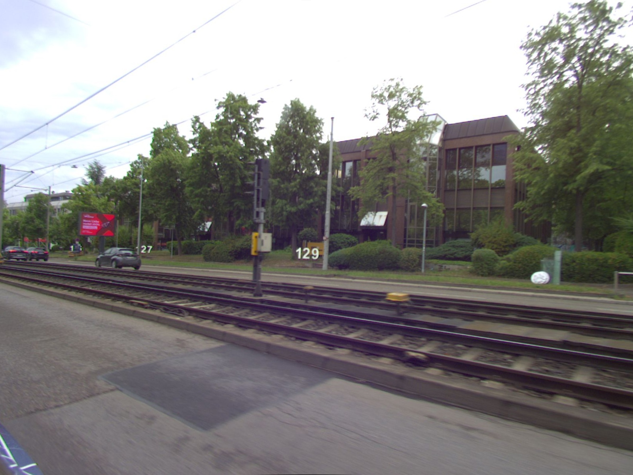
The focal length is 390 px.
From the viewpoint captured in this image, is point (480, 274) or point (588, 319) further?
point (480, 274)

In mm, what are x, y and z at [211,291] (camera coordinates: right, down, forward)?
(-3184, 1571, 11856)

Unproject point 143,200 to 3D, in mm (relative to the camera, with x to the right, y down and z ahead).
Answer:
(-21171, -4351, 47724)

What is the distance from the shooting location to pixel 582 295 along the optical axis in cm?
1470

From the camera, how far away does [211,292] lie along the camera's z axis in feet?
37.8

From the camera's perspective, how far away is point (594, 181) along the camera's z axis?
67.7 feet

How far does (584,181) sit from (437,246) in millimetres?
13203

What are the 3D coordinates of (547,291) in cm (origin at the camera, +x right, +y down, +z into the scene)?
(896, 202, 1548)

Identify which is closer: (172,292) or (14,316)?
(14,316)

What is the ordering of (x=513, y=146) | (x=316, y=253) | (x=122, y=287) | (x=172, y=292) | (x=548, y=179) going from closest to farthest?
(x=172, y=292) < (x=122, y=287) < (x=548, y=179) < (x=513, y=146) < (x=316, y=253)

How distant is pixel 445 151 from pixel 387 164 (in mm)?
6607

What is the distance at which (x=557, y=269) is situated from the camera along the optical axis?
57.3ft

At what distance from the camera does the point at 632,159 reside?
63.3ft

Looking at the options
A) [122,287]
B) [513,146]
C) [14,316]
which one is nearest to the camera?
[14,316]

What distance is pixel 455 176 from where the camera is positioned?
3127 cm

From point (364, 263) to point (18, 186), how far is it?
2694 cm

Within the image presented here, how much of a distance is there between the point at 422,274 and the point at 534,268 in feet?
19.7

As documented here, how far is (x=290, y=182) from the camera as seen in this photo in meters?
33.0

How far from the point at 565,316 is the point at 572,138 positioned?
1701 cm

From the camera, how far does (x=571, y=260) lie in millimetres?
18899

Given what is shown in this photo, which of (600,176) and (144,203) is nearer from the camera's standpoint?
(600,176)

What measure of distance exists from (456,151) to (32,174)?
3360 cm

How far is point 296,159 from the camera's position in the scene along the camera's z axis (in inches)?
1275
